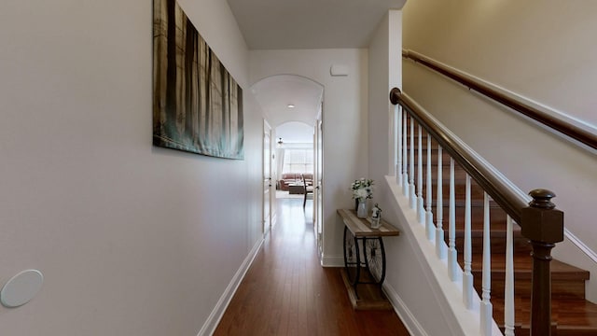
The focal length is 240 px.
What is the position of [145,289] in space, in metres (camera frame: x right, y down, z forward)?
(-0.66, 0.53, 1.05)

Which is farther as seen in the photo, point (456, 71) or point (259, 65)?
point (259, 65)

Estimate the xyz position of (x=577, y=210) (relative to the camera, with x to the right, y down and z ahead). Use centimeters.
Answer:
(186, 28, 162)

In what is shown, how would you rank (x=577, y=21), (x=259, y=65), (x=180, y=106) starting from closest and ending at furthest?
(x=180, y=106) → (x=577, y=21) → (x=259, y=65)

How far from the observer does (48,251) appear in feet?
2.12

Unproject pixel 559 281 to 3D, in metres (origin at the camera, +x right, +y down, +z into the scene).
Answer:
(1.64, 0.71, 1.53)

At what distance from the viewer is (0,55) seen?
0.54 metres

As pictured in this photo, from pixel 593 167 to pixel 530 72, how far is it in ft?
2.73

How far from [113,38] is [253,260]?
276 centimetres

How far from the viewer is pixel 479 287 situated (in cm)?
156

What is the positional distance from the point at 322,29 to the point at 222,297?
108 inches

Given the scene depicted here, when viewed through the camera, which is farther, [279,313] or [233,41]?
[233,41]

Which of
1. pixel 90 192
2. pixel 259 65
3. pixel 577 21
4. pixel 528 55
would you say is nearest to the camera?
pixel 90 192

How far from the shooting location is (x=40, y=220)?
625mm

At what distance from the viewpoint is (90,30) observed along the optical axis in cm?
76

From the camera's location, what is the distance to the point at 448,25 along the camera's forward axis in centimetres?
286

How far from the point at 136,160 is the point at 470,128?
285 cm

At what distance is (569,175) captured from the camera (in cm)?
166

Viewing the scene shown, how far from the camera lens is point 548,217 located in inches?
31.2

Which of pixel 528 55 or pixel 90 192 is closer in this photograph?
pixel 90 192

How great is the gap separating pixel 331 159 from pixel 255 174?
44.3 inches

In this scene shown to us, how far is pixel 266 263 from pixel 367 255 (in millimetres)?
1235

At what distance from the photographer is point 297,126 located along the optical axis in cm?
786
